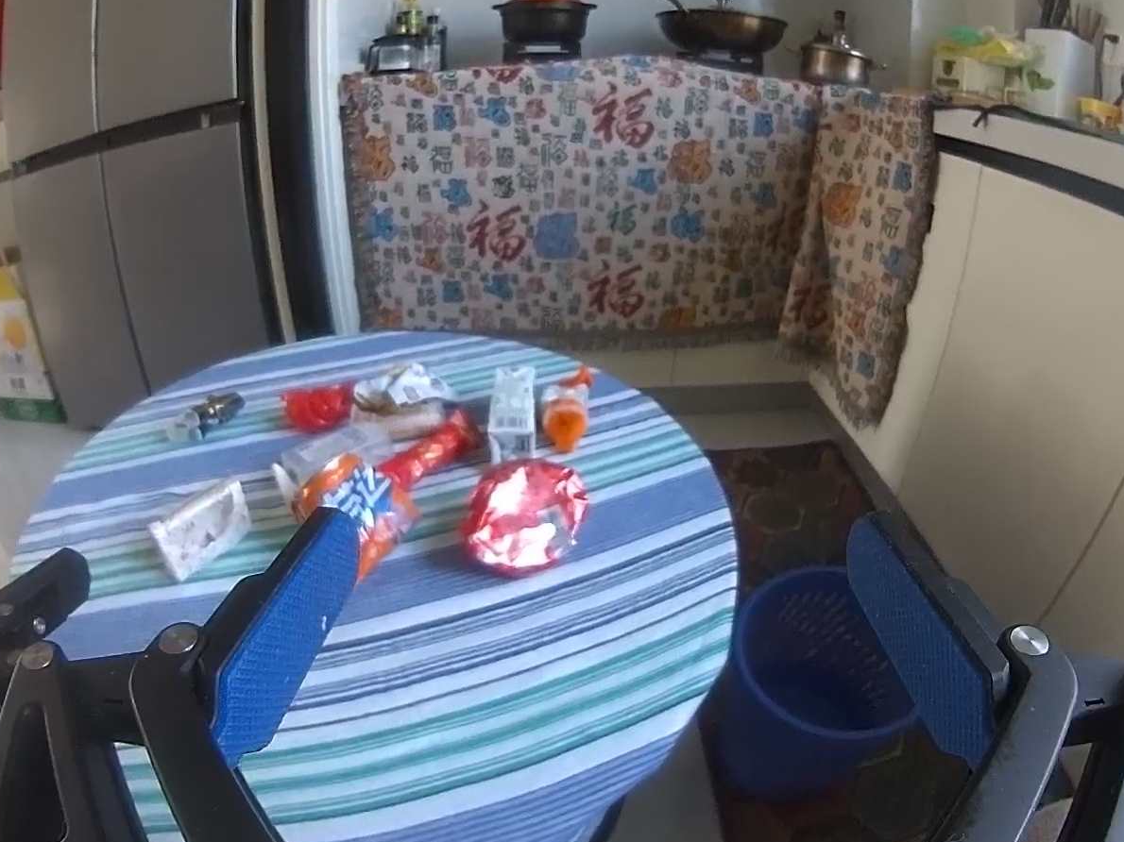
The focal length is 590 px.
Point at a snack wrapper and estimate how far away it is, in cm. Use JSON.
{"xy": [528, 505], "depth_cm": 40.0}
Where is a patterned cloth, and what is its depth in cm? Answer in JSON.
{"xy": [875, 156], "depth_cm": 95.6}
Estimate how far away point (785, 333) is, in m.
1.207
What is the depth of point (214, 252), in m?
1.045
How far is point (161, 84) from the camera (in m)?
0.877
